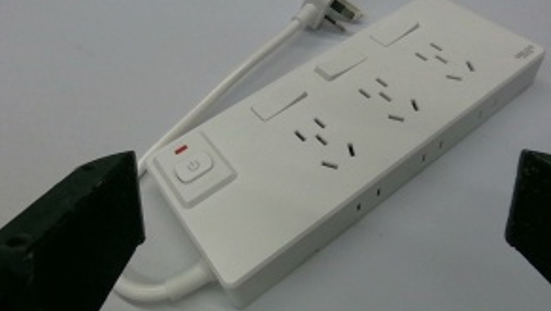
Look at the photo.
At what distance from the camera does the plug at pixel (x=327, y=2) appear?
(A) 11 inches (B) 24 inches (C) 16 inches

A

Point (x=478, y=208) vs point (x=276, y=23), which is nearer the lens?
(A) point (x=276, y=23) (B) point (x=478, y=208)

B

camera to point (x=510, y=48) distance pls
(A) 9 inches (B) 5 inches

A

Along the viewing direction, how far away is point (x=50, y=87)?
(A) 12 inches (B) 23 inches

A

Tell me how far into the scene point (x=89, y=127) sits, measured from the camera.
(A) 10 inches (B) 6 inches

A

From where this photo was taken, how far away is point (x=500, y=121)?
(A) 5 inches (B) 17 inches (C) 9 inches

C

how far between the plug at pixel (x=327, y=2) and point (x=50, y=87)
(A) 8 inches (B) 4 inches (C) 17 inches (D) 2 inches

A

